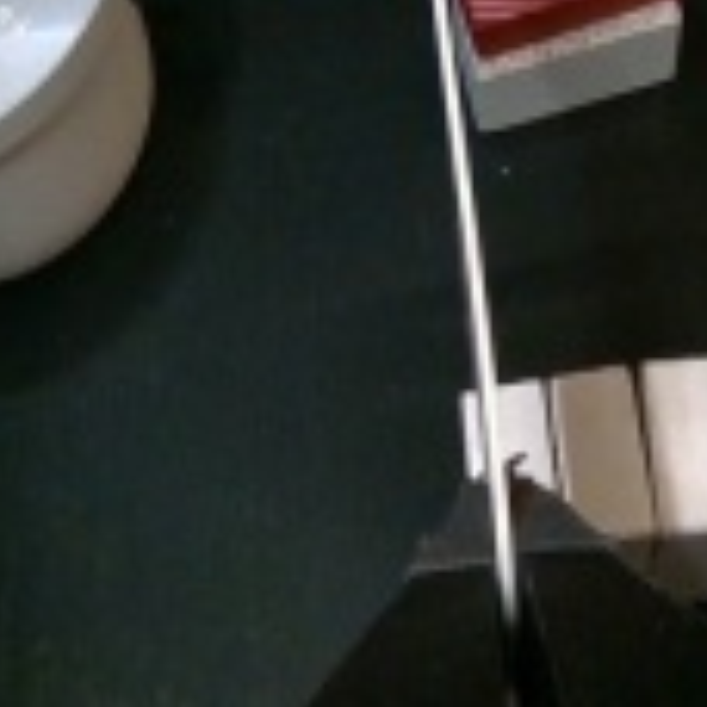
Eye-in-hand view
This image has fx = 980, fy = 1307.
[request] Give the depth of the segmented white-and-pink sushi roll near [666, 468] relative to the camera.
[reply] Around 22.7 cm.
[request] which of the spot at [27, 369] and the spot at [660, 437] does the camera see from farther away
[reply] The spot at [27, 369].
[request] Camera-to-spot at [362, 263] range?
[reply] Around 30.9 cm.
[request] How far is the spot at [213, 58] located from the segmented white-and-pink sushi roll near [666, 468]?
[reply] Around 20.1 cm.
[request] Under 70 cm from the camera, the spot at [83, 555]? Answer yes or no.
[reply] Yes.
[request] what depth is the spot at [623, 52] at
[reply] Around 30.9 cm.
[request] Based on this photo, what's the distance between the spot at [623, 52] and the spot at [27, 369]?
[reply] Around 20.1 cm.
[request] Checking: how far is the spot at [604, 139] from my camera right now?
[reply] Around 31.3 cm.
